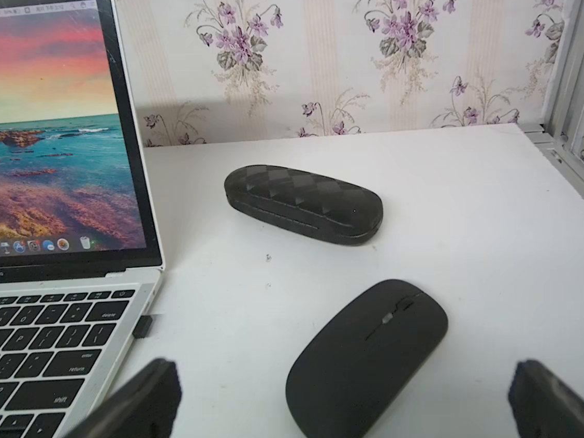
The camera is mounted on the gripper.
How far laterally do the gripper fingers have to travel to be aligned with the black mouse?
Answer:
0.007 metres right.
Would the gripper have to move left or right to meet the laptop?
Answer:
Left.
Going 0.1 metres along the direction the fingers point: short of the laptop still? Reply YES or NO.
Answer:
YES.
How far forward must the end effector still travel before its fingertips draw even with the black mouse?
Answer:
Roughly 0.069 metres.
